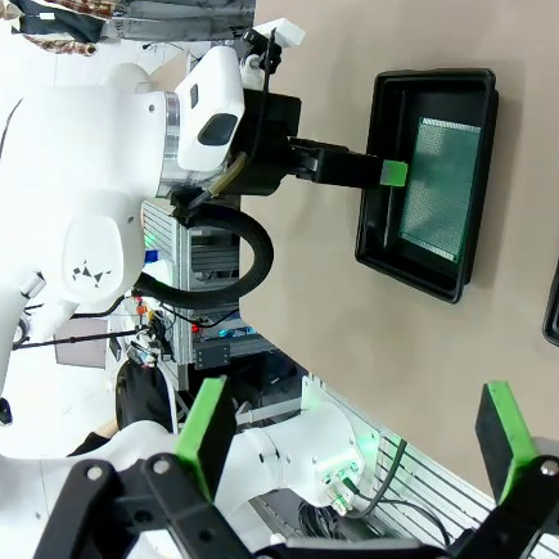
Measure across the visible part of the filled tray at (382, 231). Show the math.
Real span ~ 19.0 cm
Edges: (411, 285), (439, 69)
Span in the image = sqrt((439 - 411)**2 + (285 - 69)**2) = 218 px
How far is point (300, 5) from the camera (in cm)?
57.4
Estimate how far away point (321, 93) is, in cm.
54.8
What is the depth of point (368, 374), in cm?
51.6
